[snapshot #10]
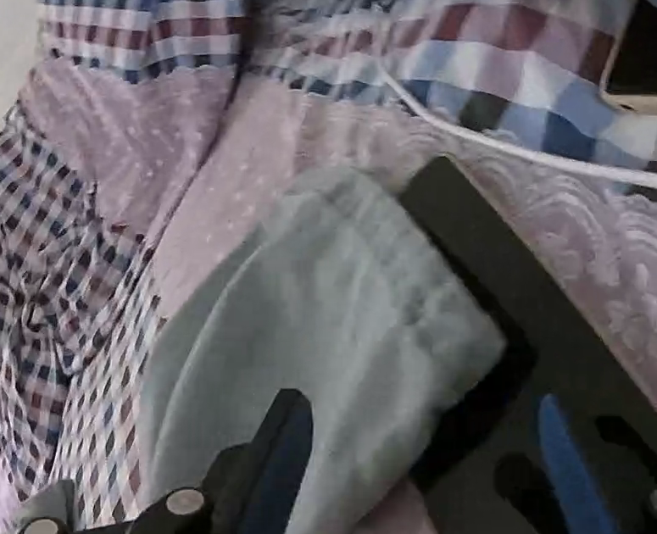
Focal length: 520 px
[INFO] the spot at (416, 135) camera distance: 9.6 inches
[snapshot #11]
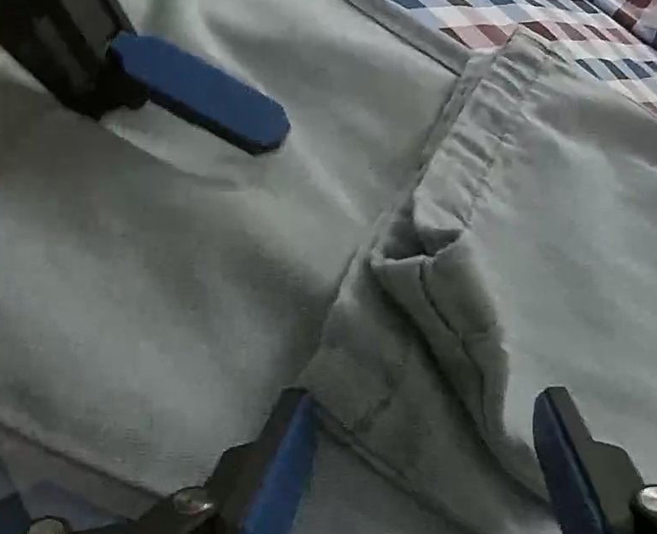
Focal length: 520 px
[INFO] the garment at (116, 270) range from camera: 5.1 inches
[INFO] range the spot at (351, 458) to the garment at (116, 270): 3.0 inches
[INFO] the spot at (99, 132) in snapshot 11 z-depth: 6.0 inches
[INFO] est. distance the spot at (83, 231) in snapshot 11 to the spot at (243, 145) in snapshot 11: 2.1 inches
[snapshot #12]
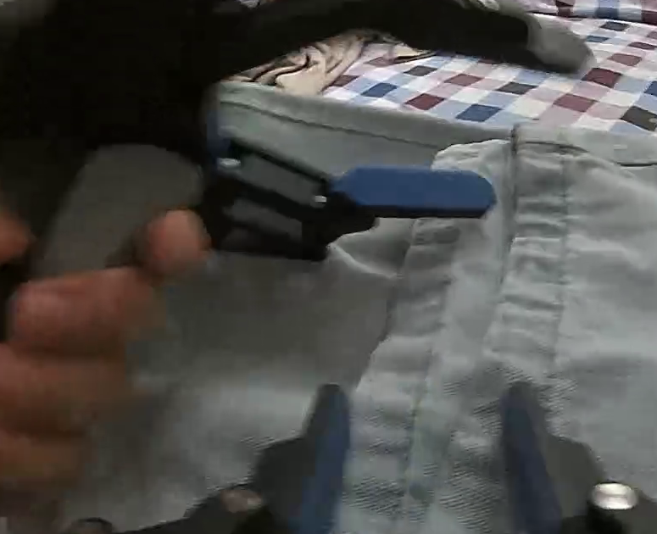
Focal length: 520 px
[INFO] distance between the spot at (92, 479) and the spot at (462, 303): 5.4 inches
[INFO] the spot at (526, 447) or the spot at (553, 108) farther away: the spot at (553, 108)
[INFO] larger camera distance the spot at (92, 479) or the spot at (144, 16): the spot at (92, 479)
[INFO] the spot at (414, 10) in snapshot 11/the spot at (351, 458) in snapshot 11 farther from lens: the spot at (414, 10) in snapshot 11
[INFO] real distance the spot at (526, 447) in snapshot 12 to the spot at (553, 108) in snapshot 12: 11.2 inches
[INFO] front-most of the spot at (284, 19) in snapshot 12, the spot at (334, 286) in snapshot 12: the spot at (284, 19) in snapshot 12
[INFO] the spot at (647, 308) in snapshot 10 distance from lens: 5.0 inches
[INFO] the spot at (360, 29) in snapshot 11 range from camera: 9.3 inches
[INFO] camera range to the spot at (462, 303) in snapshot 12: 6.6 inches
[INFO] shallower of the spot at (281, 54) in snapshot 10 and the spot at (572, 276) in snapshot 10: the spot at (572, 276) in snapshot 10
